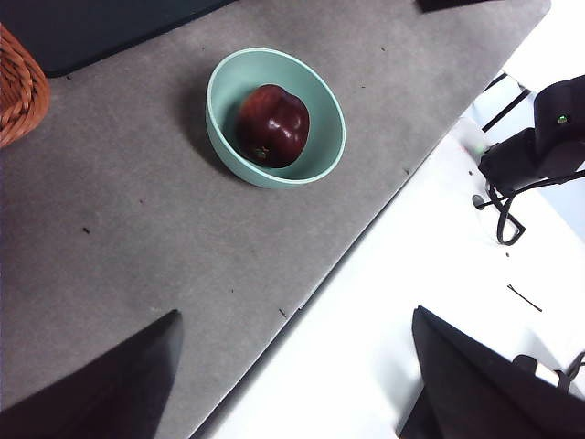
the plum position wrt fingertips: 2 cm to the left, then 2 cm up, then 23 cm forward
